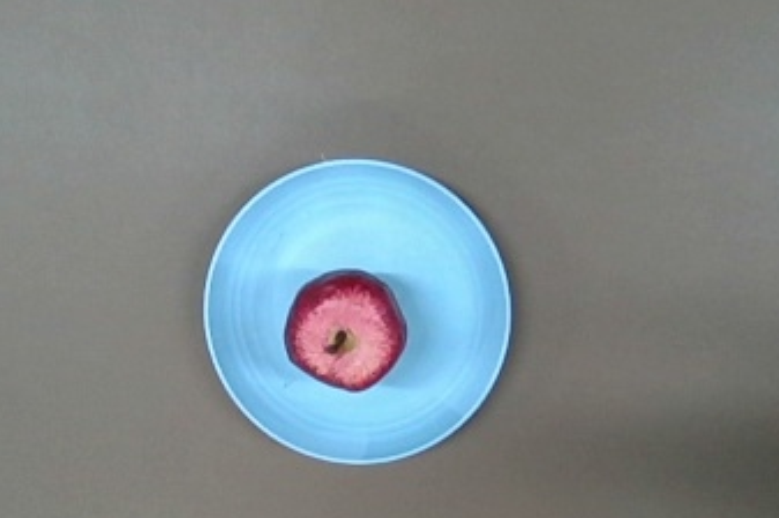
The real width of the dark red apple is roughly 71 millimetres.
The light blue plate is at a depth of 583 millimetres.
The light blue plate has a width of 199 millimetres.
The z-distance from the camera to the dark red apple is 521 millimetres.
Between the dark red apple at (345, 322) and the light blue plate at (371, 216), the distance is 95 millimetres.
